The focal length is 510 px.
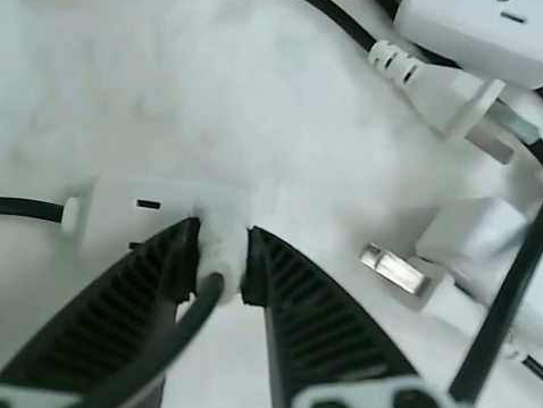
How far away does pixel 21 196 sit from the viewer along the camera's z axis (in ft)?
0.52

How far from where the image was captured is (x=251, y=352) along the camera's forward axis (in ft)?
0.53

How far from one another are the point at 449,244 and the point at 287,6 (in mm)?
90

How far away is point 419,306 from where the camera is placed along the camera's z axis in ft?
0.48

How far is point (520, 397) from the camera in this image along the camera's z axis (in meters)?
0.16

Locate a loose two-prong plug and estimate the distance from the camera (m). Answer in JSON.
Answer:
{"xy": [441, 99], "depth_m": 0.154}

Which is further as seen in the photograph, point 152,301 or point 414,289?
point 414,289

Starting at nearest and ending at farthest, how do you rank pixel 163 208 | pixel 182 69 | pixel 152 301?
1. pixel 152 301
2. pixel 163 208
3. pixel 182 69

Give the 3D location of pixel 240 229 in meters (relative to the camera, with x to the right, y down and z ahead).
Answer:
(-0.008, 0.006, 0.132)

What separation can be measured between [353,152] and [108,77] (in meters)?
0.08

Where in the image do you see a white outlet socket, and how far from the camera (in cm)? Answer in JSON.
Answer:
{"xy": [128, 214], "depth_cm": 14.5}

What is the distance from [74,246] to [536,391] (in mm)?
147

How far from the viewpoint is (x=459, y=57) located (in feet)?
0.52

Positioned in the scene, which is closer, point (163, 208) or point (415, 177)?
point (163, 208)

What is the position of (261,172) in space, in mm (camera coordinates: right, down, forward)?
(-3, -10, 164)

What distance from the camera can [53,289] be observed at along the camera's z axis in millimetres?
158

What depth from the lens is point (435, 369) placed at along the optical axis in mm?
163

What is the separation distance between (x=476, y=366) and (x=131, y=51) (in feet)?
0.43

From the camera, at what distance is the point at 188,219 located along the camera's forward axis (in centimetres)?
13.2
